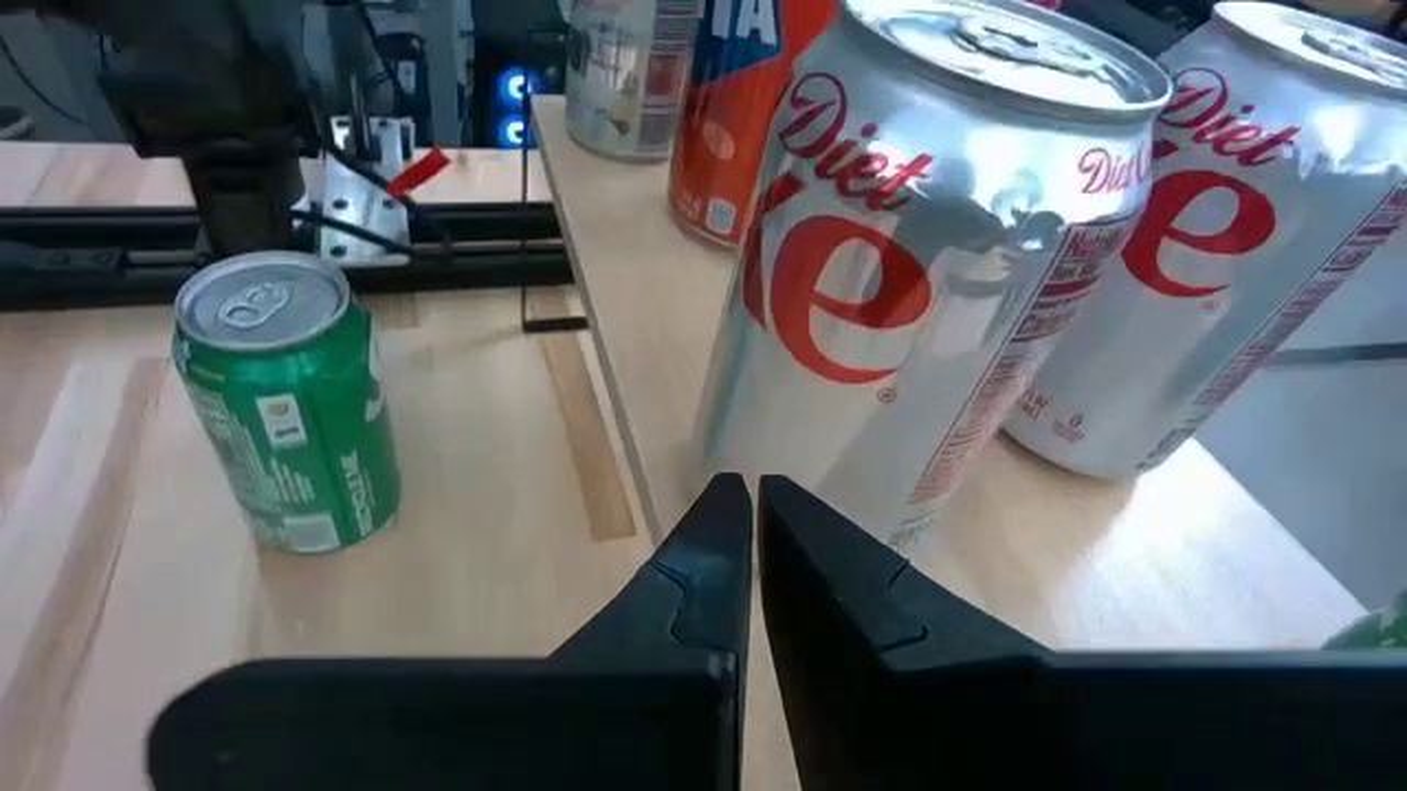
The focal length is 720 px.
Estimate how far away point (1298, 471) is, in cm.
181.9
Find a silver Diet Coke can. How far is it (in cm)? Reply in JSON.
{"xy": [955, 183], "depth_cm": 10.1}
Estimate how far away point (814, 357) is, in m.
0.127
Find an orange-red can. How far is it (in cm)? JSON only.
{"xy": [755, 31], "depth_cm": 22.1}
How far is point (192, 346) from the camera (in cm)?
23.6
